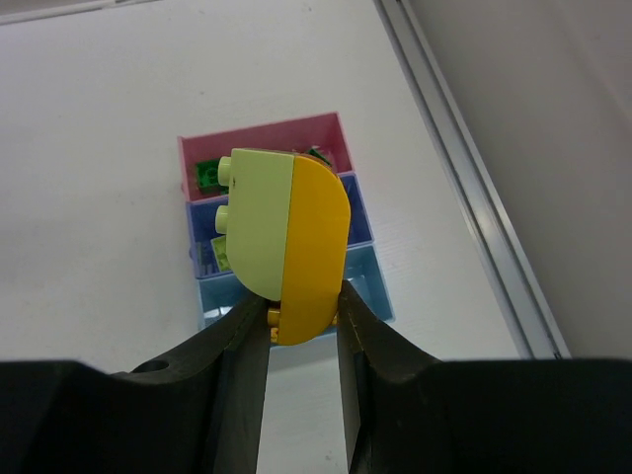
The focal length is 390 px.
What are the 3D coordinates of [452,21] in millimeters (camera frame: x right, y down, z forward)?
(180, -291, 515)

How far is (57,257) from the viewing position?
421mm

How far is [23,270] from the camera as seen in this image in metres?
0.415

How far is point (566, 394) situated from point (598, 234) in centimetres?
42.9

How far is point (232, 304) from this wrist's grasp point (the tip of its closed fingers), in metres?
0.283

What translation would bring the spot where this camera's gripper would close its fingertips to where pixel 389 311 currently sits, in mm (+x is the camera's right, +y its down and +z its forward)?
(69, 45, 199)

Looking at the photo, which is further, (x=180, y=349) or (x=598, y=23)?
(x=598, y=23)

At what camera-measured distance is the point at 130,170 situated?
1.499 ft

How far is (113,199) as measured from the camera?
1.458ft

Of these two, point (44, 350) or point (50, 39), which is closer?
point (44, 350)

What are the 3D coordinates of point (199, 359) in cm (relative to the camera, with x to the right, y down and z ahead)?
(-2.3, 2.4, 7.7)

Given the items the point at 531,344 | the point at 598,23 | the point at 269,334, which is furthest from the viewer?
the point at 531,344

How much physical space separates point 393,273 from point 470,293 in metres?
0.087

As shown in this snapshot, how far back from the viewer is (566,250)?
1.376 ft

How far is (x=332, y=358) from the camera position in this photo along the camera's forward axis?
40.1 centimetres

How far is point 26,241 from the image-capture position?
0.425m

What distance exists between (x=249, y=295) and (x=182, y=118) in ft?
1.373

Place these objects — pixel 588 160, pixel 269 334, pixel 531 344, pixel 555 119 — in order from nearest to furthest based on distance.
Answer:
1. pixel 269 334
2. pixel 588 160
3. pixel 555 119
4. pixel 531 344

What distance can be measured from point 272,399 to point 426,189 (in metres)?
0.291

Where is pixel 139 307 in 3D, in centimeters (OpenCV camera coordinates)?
(-18.8, 7.1, 40.9)

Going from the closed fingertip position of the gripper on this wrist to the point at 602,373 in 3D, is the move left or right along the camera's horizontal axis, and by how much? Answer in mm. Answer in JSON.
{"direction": "right", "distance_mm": 30}

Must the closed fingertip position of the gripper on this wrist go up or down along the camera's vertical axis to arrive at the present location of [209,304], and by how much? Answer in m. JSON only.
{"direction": "down", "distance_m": 0.041}

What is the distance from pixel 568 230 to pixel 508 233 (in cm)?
7.0

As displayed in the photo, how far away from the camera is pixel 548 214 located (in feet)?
1.420

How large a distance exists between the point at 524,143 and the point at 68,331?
536 mm

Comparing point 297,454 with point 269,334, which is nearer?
point 269,334

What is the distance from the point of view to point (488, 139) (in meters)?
0.497
